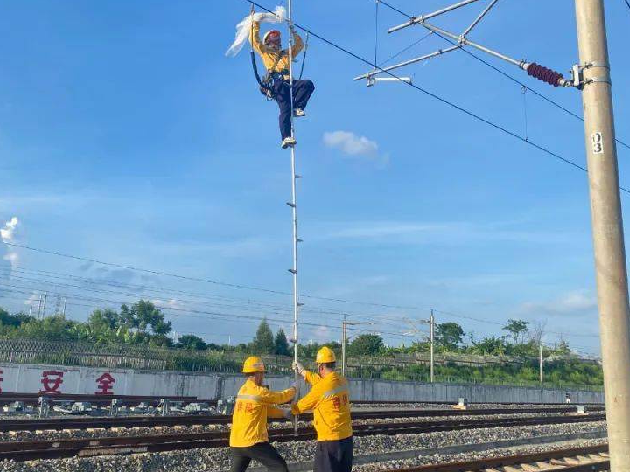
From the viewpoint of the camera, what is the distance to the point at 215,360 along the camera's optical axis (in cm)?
4068

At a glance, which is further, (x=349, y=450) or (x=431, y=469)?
(x=431, y=469)

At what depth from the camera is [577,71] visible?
310 inches

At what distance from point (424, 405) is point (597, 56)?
33511 mm

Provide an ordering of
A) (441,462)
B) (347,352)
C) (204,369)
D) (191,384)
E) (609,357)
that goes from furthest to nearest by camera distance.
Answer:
(347,352) > (204,369) > (191,384) > (441,462) > (609,357)

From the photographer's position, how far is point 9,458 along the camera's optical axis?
39.6 ft

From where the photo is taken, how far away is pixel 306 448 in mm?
14551

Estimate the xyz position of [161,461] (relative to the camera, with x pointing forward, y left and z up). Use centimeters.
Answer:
(1231, 272, -399)

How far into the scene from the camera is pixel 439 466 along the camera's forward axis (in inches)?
486

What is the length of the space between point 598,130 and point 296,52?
309 inches

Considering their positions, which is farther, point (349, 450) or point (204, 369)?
point (204, 369)

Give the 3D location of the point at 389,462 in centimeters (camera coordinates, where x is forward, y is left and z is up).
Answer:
(1405, -152, -458)

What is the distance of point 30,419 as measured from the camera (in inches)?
806

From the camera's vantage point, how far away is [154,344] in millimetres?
47570

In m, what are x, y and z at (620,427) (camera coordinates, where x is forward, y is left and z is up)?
(7.33, -3.24, -2.03)

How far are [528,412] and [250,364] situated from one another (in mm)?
30166

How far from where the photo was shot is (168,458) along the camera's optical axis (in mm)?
12526

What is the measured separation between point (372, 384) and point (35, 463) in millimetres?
31252

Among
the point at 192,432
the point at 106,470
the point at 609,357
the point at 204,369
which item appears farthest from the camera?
the point at 204,369

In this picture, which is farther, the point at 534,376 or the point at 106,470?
the point at 534,376

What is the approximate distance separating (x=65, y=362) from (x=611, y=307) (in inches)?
1254

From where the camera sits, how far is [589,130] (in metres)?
7.78

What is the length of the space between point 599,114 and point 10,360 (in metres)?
31.6
